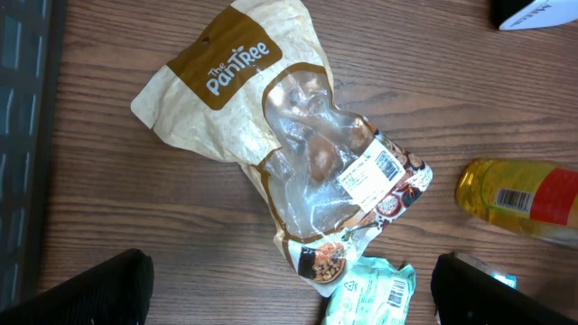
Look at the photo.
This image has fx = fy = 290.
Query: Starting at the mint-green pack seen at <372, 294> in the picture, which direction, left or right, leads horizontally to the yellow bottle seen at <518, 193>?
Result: Right.
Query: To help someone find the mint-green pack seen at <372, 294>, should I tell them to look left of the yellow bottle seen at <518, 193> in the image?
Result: Yes.
